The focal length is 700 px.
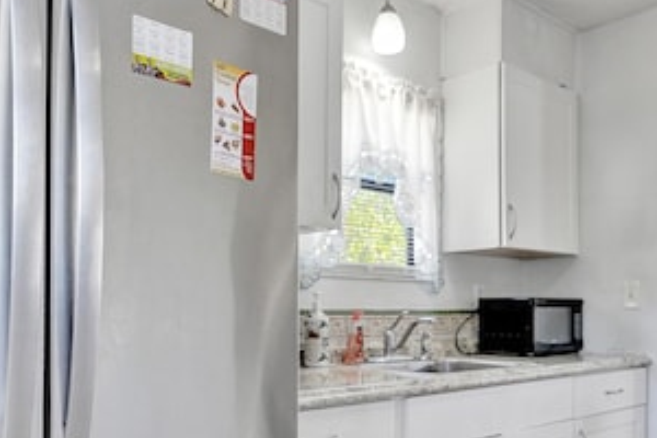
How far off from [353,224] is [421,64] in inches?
33.2

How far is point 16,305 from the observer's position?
913 mm

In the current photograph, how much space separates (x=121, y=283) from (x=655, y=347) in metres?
2.67

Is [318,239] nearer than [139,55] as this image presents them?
No

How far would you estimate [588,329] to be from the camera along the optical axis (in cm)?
328

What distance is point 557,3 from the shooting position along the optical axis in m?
3.19

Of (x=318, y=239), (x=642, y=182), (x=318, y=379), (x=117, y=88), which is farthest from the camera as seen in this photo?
(x=642, y=182)

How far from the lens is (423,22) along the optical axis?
3217mm

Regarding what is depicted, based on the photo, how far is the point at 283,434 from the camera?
124 cm

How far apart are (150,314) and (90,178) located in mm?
219

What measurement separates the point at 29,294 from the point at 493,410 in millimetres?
1703

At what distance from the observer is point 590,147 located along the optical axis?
133 inches

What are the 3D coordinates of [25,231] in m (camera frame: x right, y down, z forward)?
(-0.40, 0.02, 0.93)

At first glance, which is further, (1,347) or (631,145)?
(631,145)

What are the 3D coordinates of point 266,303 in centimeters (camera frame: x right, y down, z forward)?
(-11, 15, 123)

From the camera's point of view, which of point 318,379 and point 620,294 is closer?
point 318,379

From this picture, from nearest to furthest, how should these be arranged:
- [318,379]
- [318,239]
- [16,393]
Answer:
1. [16,393]
2. [318,379]
3. [318,239]

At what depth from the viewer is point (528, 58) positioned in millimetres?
3208

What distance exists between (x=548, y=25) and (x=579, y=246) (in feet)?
3.40

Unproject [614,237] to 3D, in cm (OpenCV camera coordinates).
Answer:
(132, 9, 323)

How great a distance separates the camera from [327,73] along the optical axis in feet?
7.30

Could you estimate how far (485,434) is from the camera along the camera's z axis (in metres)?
2.20

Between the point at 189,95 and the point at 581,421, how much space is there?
2131 millimetres
